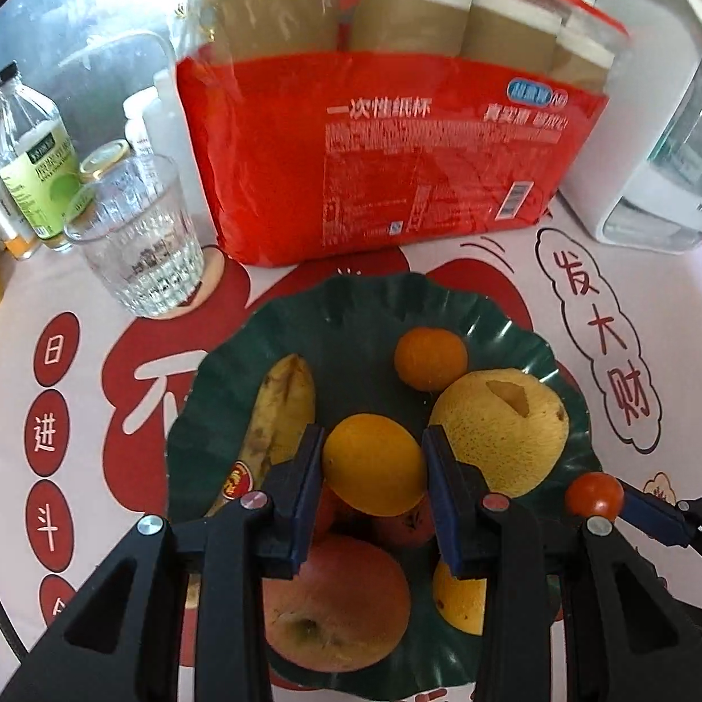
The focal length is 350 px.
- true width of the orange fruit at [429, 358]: 3.9 centimeters
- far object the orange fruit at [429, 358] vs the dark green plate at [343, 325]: the dark green plate
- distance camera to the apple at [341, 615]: 9.9 centimeters
